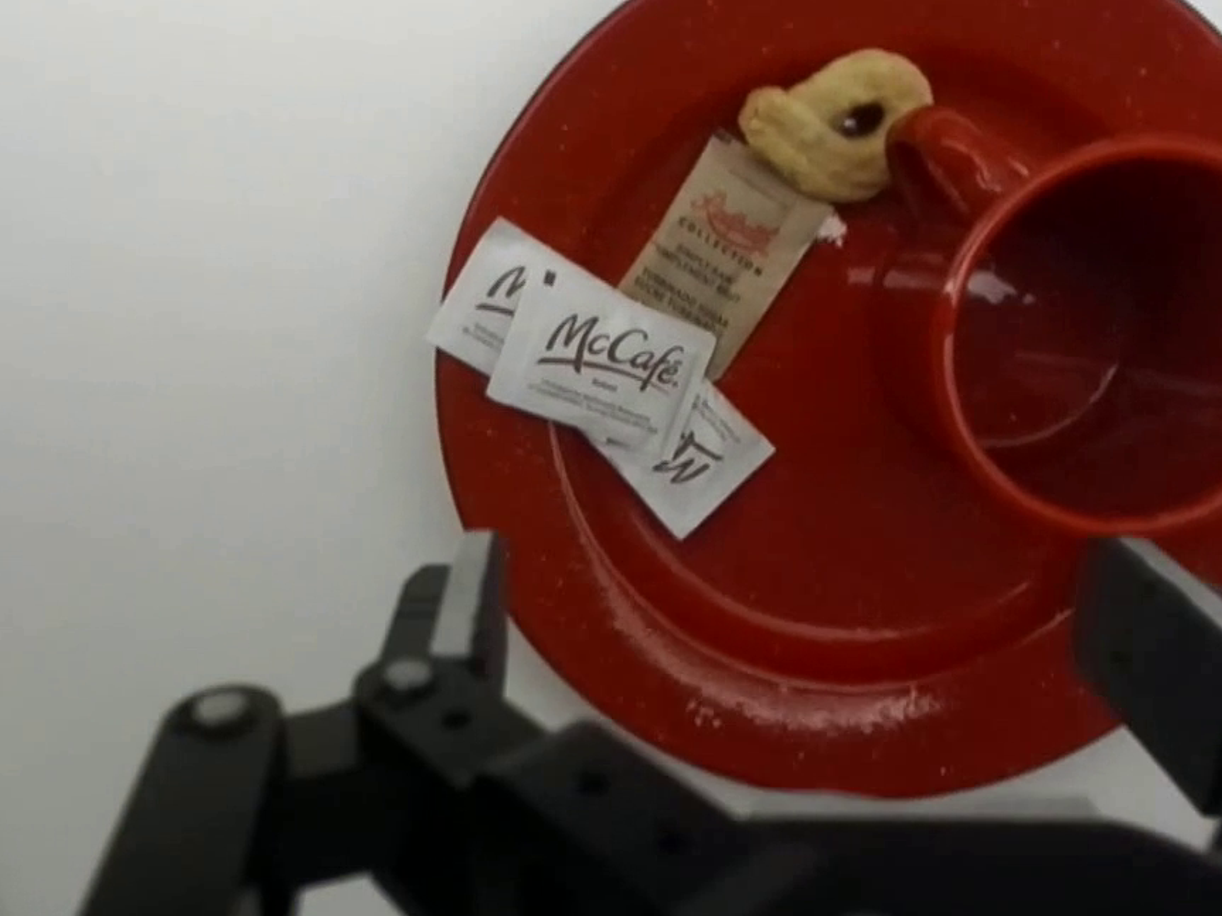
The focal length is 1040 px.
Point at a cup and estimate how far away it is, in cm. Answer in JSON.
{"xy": [1108, 347], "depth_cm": 31.6}
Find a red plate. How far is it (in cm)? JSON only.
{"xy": [824, 647], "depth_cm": 33.3}
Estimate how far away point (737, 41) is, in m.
0.296
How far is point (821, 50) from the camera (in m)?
0.298
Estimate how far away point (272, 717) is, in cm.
10.4
